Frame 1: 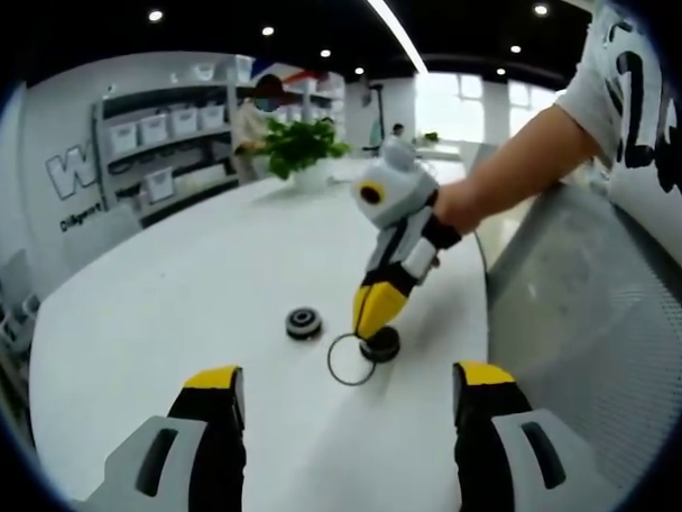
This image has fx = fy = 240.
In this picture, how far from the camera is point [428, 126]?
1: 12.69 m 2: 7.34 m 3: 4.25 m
3
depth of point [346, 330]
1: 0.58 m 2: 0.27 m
2
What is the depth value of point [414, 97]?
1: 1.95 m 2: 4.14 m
2
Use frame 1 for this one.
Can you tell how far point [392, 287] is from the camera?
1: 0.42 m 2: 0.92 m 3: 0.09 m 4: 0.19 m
4
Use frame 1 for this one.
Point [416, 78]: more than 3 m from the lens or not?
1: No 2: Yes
2
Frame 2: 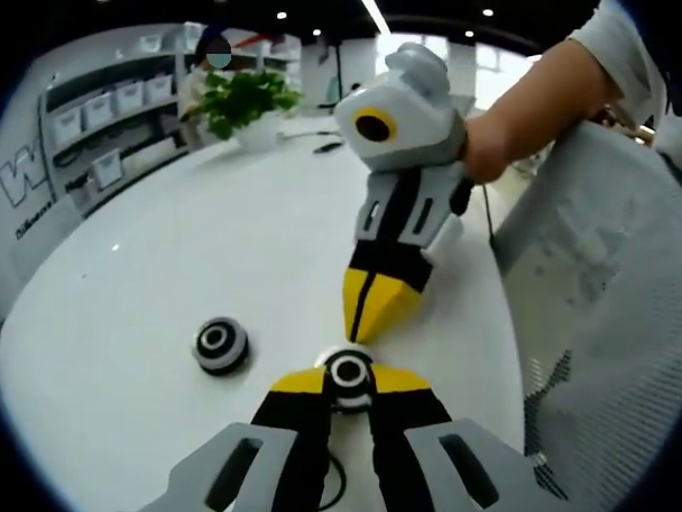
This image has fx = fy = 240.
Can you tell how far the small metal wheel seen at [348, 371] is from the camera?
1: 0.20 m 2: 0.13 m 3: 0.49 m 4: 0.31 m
2
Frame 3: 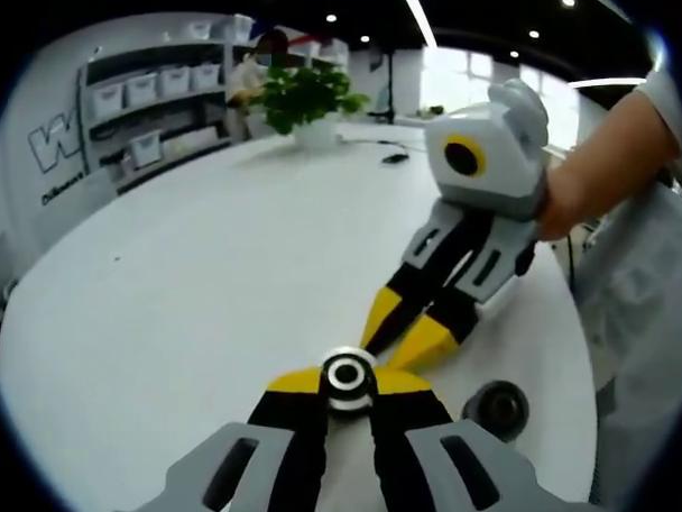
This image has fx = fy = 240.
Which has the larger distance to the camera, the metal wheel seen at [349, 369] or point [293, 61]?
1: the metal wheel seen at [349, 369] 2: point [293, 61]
2
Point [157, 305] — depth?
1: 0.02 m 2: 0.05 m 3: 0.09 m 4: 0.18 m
4
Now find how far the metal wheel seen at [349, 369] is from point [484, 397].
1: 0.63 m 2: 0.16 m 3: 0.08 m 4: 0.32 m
3
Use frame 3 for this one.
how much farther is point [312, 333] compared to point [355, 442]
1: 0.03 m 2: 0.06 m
2
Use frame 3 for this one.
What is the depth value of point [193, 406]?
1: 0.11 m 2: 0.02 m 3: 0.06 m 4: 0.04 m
1
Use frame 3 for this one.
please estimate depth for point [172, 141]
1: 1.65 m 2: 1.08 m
1
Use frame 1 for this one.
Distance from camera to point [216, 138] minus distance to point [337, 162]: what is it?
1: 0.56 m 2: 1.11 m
1
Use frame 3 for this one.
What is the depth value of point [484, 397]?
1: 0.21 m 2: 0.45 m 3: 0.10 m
3
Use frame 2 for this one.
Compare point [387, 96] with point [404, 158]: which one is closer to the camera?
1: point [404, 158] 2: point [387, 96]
2
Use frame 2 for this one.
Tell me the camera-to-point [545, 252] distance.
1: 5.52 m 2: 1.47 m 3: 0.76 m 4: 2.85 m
2
